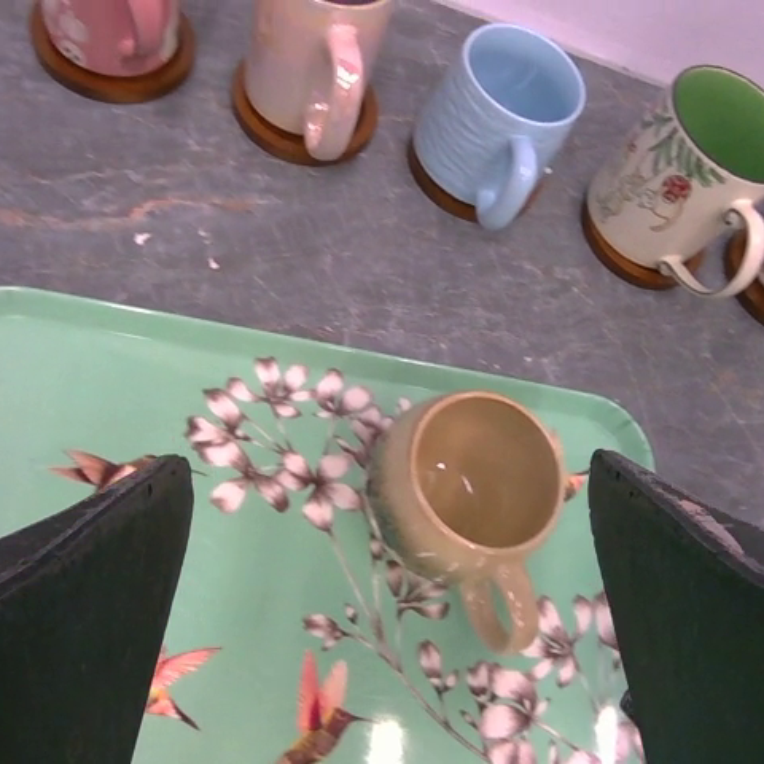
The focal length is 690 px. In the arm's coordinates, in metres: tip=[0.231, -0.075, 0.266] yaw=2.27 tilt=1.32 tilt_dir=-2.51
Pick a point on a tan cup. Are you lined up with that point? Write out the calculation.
Tan cup: pixel (467, 460)
Where the gripper would land if it went straight down: (265, 606)
Gap right in the picture ≈ 0.109 m
Gap up in the picture ≈ 0.081 m
Picture right, in the arm's axes = (cos(yaw), sin(yaw)) = (cos(2.27), sin(2.27)) = (-0.644, 0.765)
Picture up, in the arm's axes = (-sin(yaw), cos(yaw)) = (-0.765, -0.644)
Move = gap right · picture right + gap up · picture up = 0.109 · (-0.644, 0.765) + 0.081 · (-0.765, -0.644) = (-0.132, 0.031) m
Target = tip + move = (0.231, -0.075) + (-0.132, 0.031) = (0.099, -0.044) m
Distance to move = √((-0.132)² + 0.031²) = 0.136 m
Lined up (within 0.02 m)? 0.136 ≥ 0.02, so no
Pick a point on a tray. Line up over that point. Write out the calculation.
Tray: pixel (45, 373)
Where the gripper would land if it went straight down: (265, 606)
Gap right in the picture ≈ -0.133 m
Gap up in the picture ≈ 0.122 m
Picture right, in the arm's axes = (cos(yaw), sin(yaw)) = (cos(2.27), sin(2.27)) = (-0.644, 0.765)
Picture up, in the arm's axes = (-sin(yaw), cos(yaw)) = (-0.765, -0.644)
Move = gap right · picture right + gap up · picture up = -0.133 · (-0.644, 0.765) + 0.122 · (-0.765, -0.644) = (-0.008, -0.180) m
Target = tip + move = (0.231, -0.075) + (-0.008, -0.180) = (0.223, -0.255) m
Distance to move = √((-0.008)² + (-0.180)²) = 0.180 m
Lined up already (within 0.02 m)? 0.180 ≥ 0.02, so no
